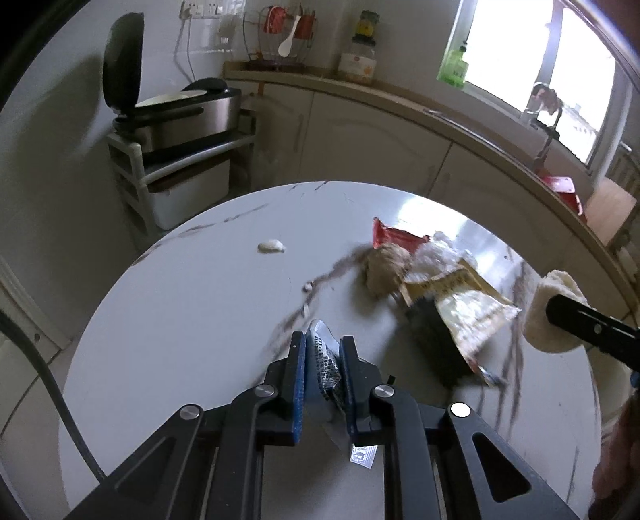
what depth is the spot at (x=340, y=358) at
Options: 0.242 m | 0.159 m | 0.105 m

0.105 m

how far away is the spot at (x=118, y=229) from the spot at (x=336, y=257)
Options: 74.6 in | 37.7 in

37.7 in

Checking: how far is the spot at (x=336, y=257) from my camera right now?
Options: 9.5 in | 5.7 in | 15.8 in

9.5 in

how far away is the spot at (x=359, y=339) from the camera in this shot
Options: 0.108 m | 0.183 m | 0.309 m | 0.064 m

0.183 m

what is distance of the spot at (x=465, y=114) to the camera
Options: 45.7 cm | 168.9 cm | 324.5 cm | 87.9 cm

87.9 cm

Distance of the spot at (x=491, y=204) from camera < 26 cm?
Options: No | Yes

No

